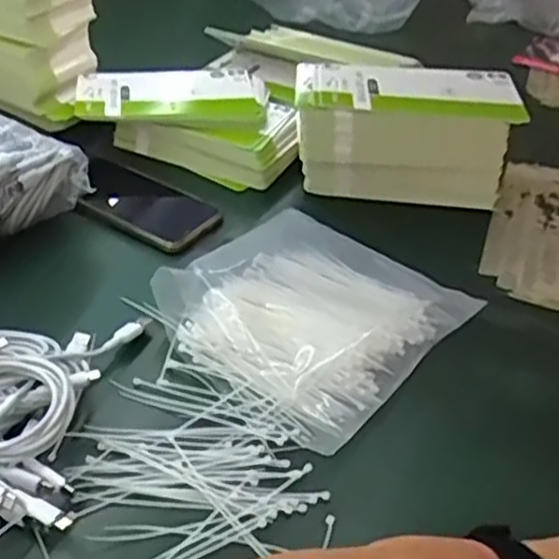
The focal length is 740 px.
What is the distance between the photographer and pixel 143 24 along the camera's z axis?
1.387 m

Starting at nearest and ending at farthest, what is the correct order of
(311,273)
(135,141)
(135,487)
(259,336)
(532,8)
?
(135,487)
(259,336)
(311,273)
(135,141)
(532,8)

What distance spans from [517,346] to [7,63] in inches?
20.80

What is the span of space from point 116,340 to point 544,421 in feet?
1.026

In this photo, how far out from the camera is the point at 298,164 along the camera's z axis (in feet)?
2.262

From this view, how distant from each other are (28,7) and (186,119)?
170 mm

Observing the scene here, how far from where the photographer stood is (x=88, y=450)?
45.8cm

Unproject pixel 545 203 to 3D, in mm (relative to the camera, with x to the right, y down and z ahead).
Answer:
(247, -71, 710)

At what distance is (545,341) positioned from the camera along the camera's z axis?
0.567 m

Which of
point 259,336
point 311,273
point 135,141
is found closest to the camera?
point 259,336

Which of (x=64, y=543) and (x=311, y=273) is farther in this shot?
(x=311, y=273)

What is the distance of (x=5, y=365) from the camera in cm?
43.9

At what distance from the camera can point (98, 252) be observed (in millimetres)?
656

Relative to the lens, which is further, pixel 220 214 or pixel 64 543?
pixel 220 214

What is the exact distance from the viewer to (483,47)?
980mm

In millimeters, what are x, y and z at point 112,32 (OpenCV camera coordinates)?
(-332, -490, 1447)

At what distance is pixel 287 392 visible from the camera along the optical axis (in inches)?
19.47

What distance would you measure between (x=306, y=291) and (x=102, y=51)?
1102 millimetres

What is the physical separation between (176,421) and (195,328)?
69 mm

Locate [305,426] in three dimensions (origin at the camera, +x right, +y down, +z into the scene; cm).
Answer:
(1.7, 9.6, 48.0)

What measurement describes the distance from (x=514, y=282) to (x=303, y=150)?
0.694 ft

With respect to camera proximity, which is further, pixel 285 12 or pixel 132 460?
pixel 285 12

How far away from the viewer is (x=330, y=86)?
0.657m
